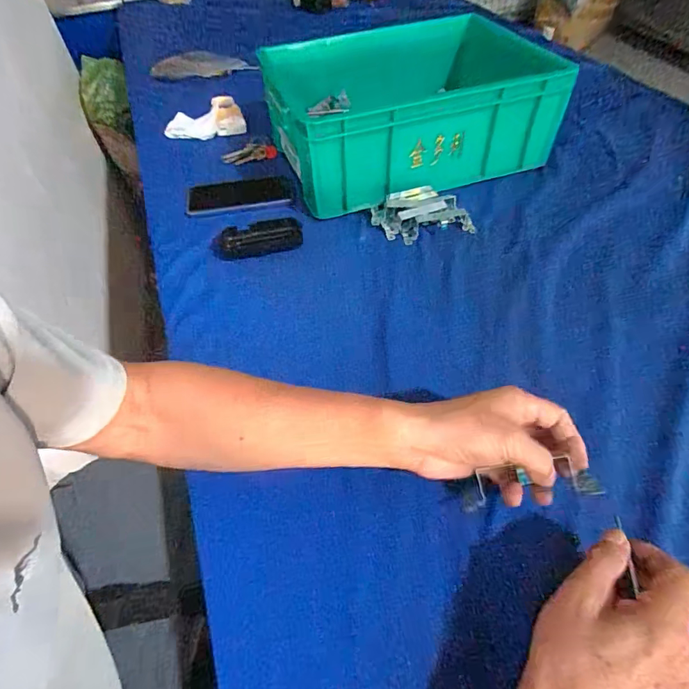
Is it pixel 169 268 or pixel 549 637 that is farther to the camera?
pixel 169 268

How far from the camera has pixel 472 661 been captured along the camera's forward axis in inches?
12.51

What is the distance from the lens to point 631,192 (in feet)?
2.12

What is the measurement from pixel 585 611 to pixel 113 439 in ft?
1.12

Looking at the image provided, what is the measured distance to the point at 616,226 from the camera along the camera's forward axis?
61.3cm

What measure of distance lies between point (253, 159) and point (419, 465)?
0.64 m

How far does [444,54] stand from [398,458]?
0.77m

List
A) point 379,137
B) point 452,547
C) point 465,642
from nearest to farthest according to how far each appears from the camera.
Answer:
point 465,642 < point 452,547 < point 379,137

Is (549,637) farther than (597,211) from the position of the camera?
No

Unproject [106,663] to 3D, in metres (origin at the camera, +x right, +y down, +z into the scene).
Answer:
(-0.169, 0.227, 0.310)

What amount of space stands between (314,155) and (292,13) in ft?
3.80

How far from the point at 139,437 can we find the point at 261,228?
0.38 metres

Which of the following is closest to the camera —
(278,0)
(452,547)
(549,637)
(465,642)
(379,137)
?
(549,637)

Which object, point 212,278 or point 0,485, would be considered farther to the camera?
point 212,278

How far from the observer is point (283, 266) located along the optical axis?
0.61 metres

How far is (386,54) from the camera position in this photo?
0.77 m

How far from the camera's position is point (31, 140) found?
3.506 feet

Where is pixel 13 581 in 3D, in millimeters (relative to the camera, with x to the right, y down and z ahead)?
(-183, 131, 240)

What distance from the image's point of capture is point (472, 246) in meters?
0.61

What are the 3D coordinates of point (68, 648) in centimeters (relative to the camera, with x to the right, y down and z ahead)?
(-19.5, 21.5, 30.8)

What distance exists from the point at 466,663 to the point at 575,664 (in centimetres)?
9.1

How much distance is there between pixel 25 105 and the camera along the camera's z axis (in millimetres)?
1055

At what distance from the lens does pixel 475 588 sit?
0.35 meters
